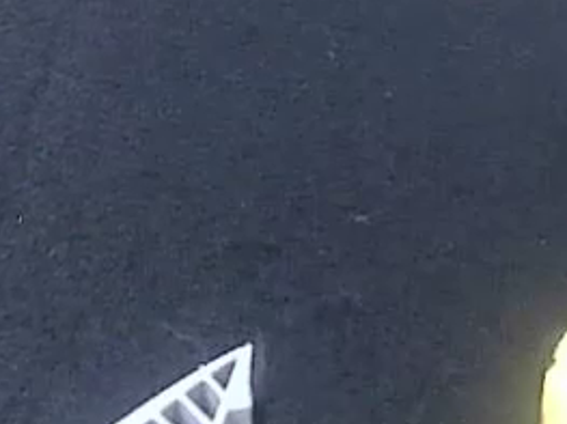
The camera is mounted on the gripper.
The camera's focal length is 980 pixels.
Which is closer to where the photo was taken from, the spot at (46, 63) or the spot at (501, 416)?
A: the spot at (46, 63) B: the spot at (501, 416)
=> B: the spot at (501, 416)
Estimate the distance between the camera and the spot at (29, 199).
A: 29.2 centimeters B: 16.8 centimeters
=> A: 29.2 centimeters
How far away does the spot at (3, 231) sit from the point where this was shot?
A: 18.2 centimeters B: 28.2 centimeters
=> B: 28.2 centimeters
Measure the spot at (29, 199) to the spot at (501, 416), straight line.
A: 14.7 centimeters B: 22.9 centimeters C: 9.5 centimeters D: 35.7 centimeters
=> A: 14.7 centimeters
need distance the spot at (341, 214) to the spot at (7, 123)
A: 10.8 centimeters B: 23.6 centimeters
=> A: 10.8 centimeters
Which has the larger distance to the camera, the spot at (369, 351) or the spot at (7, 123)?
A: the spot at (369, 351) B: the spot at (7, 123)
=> B: the spot at (7, 123)
